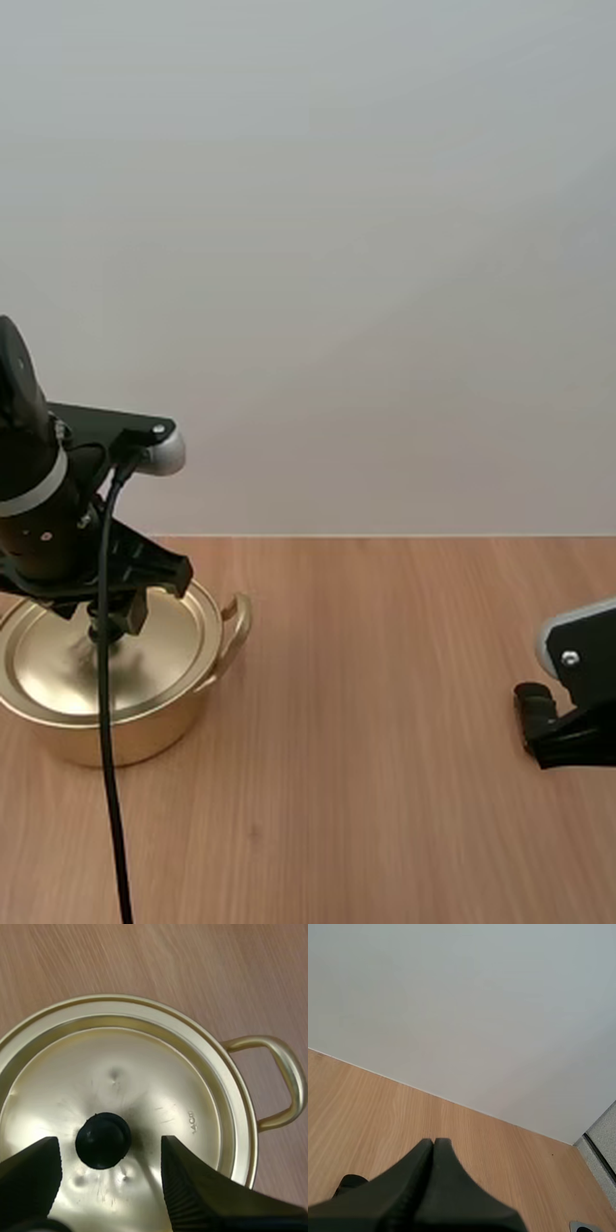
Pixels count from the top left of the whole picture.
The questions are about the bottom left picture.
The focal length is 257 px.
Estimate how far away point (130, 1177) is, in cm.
14.3
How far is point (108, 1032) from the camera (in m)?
0.16
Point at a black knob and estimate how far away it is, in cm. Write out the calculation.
Position in the image: (103, 1140)
Edges: (85, 1123), (121, 1159)
Size in pixels = sqrt((121 - 85)^2 + (1159 - 1123)^2) = 51 px
Real size ≈ 2.4 cm
Depth = focal length * real size / size in pixels = 257 * 2.4 / 51 = 12.1 cm
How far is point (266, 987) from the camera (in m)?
0.23
